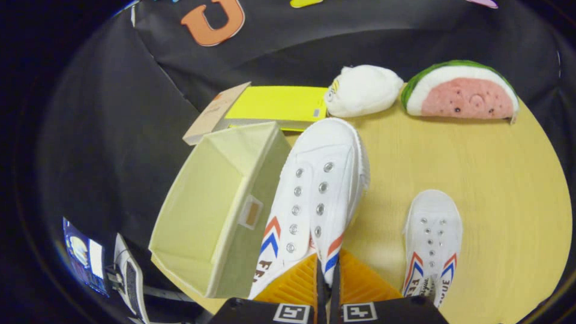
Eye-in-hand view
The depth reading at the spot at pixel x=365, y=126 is 342 mm.
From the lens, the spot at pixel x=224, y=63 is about 687 mm away.
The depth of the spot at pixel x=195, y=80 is 777 mm.
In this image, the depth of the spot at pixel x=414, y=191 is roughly 216 mm.
